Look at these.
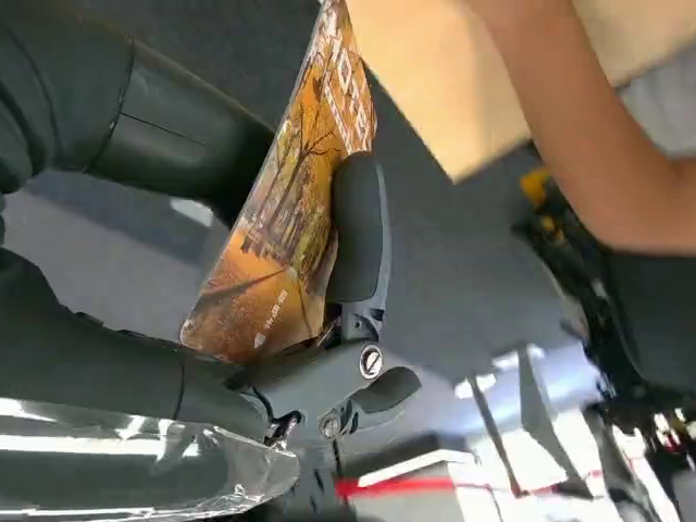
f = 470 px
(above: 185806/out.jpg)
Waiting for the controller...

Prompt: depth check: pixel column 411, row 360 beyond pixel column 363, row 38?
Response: yes

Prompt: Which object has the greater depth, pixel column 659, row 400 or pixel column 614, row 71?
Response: pixel column 659, row 400

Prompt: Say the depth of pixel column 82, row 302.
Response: roughly 171 cm

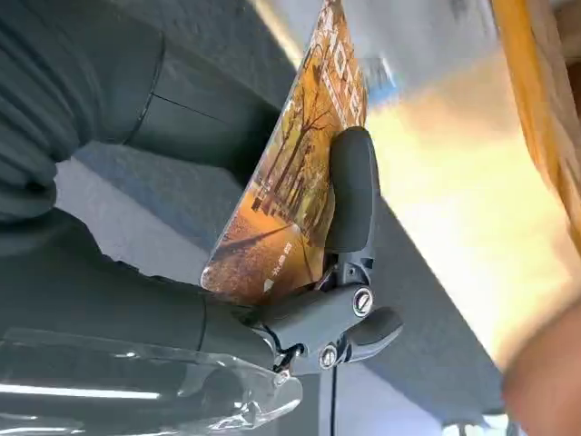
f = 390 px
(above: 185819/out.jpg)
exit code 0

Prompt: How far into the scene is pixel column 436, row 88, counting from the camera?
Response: roughly 22 cm

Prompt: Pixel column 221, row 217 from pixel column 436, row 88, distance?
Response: roughly 127 cm

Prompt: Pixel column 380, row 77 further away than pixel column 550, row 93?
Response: yes

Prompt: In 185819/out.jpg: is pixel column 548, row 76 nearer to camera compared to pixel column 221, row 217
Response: yes

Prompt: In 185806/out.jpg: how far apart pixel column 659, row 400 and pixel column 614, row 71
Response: roughly 131 cm

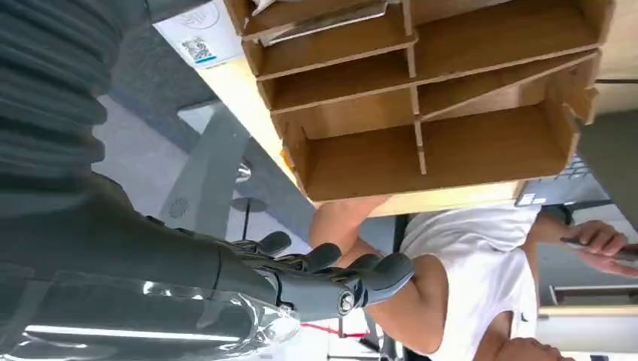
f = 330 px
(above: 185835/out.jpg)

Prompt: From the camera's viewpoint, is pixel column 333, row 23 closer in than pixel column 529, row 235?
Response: yes

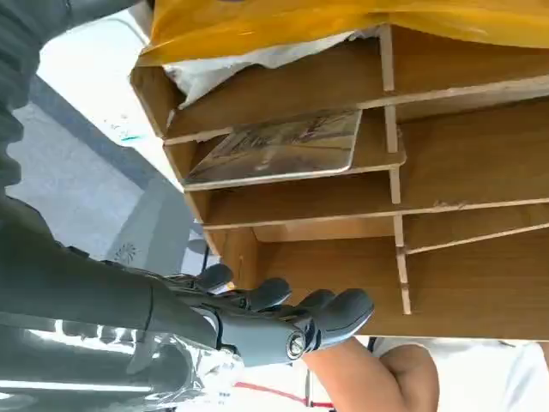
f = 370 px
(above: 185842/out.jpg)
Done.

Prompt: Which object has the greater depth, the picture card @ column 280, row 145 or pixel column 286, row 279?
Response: pixel column 286, row 279

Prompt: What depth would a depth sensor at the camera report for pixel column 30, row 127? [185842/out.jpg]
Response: roughly 143 cm

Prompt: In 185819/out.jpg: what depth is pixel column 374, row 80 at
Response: roughly 19 cm

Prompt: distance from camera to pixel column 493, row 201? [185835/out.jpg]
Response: roughly 59 cm

